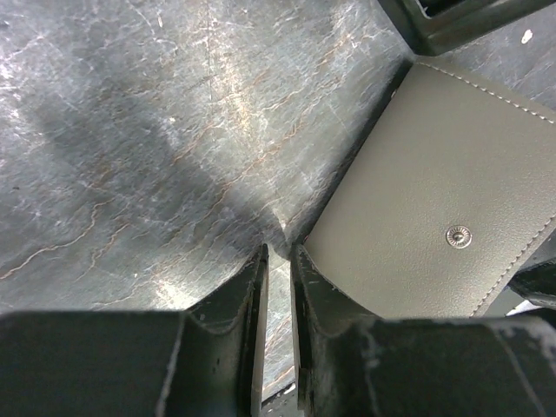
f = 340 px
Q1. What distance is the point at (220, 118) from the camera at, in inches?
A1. Estimated at 4.5 in.

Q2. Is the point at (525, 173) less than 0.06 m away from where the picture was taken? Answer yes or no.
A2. No.

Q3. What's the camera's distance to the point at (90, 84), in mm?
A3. About 94 mm.

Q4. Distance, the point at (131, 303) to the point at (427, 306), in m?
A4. 0.119 m or so.

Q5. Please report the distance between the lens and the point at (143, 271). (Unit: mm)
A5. 129 mm, roughly.

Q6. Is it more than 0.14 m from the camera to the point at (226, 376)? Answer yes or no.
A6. No.

